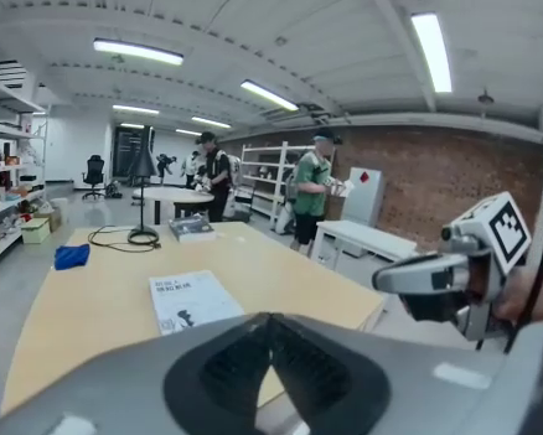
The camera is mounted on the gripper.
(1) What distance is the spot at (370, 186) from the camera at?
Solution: 2.76 m
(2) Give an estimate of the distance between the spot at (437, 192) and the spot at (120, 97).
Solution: 7.23 m
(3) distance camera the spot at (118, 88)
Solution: 3.08 m
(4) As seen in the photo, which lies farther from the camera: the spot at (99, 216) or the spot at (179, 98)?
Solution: the spot at (179, 98)
